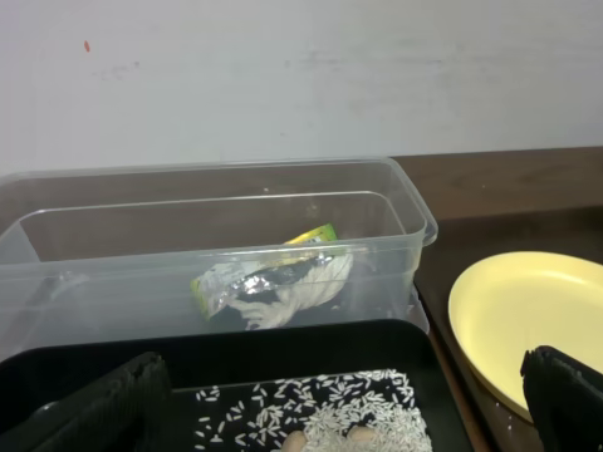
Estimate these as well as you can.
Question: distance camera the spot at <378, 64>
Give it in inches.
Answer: 21.4 inches

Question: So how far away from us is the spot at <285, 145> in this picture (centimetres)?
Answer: 59.1 centimetres

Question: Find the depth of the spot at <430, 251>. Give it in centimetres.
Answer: 39.5 centimetres

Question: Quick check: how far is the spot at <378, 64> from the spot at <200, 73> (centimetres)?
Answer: 23.4 centimetres

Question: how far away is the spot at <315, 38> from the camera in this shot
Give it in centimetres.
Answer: 52.2 centimetres

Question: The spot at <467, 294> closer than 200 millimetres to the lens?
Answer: No

